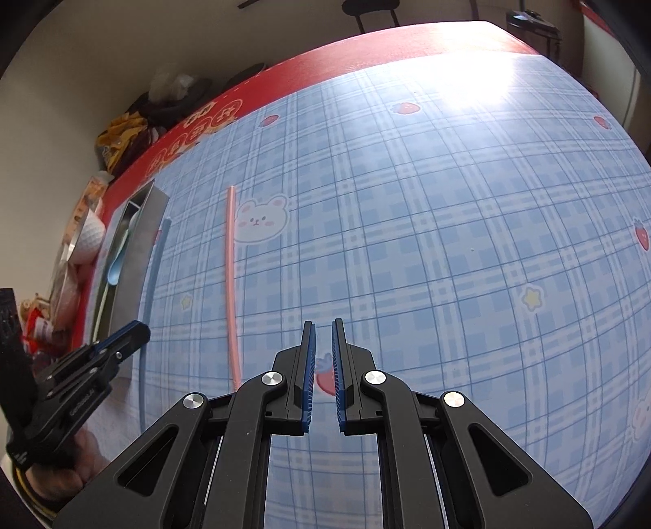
| Distance (the surface at column 169, row 427, the surface at column 423, row 385) | 12.6 cm |
| camera-to-surface at column 423, row 385 distance | 12.3 cm |
| the surface at column 424, row 99 depth | 20.1 cm |
